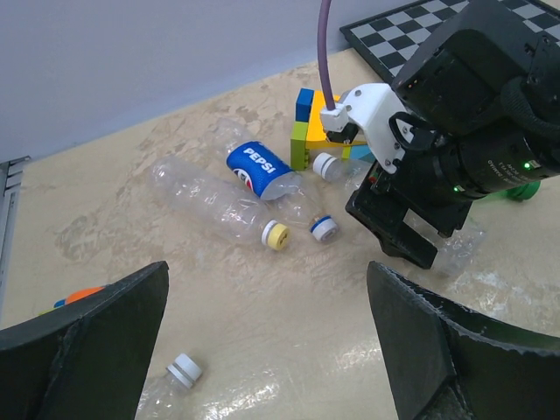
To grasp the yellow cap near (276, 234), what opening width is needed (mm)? 31
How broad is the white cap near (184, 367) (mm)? 28
